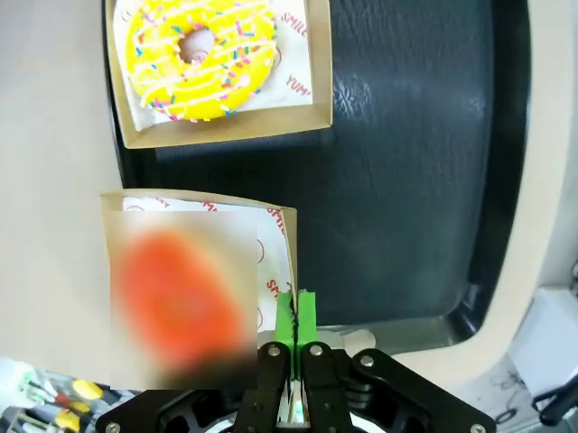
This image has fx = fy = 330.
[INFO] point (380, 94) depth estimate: 0.20 metres.
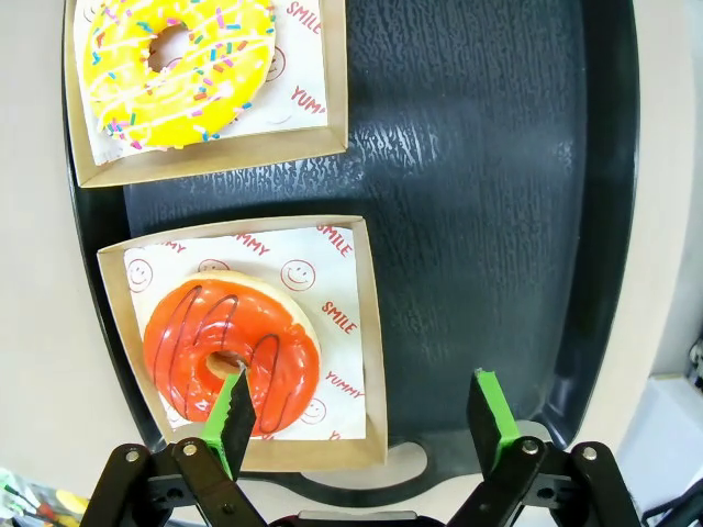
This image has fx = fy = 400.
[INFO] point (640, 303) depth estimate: 0.22 metres.
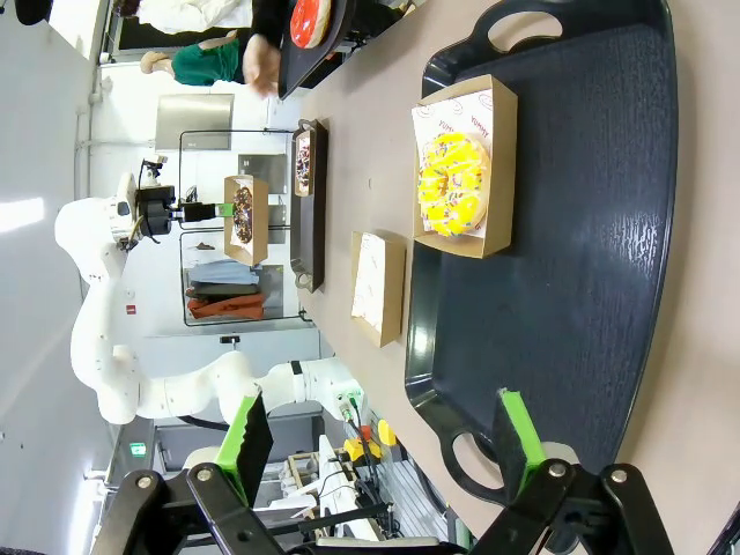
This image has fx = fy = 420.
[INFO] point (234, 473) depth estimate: 0.10 metres.
